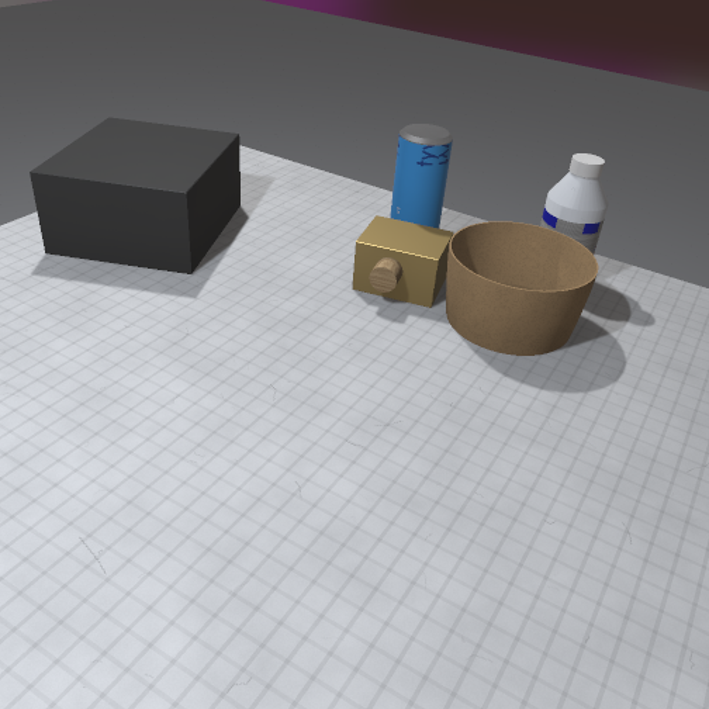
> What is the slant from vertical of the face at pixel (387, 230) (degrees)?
90
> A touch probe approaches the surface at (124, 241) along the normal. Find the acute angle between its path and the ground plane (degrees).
0
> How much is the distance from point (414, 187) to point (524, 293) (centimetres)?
18.4
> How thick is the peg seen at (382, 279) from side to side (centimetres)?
2.6
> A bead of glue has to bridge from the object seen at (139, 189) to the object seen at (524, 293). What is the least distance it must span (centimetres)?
24.4
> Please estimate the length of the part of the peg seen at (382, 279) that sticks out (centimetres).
2.1
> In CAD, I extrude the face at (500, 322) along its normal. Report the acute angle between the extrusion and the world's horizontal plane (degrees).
7
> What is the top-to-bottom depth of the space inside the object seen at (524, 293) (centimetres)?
6.3
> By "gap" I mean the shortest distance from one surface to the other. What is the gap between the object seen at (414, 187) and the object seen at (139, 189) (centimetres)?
18.1
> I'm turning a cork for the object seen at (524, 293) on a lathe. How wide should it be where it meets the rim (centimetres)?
12.9
